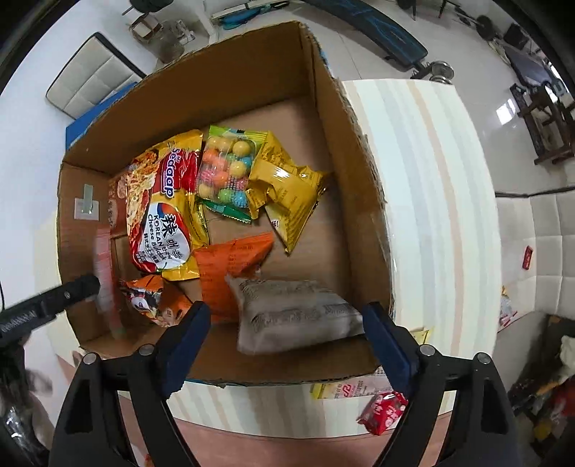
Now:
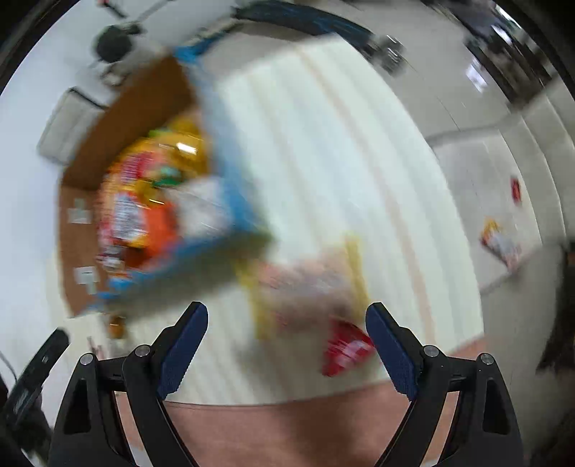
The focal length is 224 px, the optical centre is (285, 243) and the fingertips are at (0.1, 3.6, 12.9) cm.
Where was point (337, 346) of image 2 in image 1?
[384, 408]
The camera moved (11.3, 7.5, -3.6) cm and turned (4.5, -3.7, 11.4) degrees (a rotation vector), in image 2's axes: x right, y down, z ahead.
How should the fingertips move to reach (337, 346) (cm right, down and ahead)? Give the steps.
Match in image 1: (384, 408)
Lens distortion: too large to triangulate
Depth ≈ 19.7 cm
Right of the camera ≈ 5.1 cm
Down from the camera ≈ 10.1 cm
From the fingertips = (right, down, depth) − fingertips = (5.1, 10.1, 19.7) − (0.1, 3.6, 12.9) = (5.0, 6.5, 6.8) cm
Between the fingers? no
